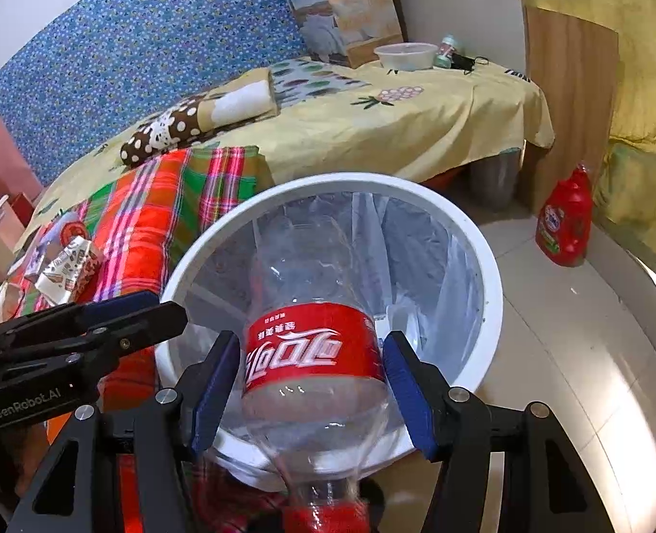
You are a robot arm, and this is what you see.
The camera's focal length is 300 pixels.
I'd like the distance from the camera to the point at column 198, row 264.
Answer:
236 mm or so.
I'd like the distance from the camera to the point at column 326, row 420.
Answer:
85 mm or so.
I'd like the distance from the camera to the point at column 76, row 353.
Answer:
81 mm or so.
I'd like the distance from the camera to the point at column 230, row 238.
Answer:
261 mm or so.
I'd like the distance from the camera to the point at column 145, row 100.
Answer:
1058 mm or so.
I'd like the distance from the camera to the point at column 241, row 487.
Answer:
187 mm or so.
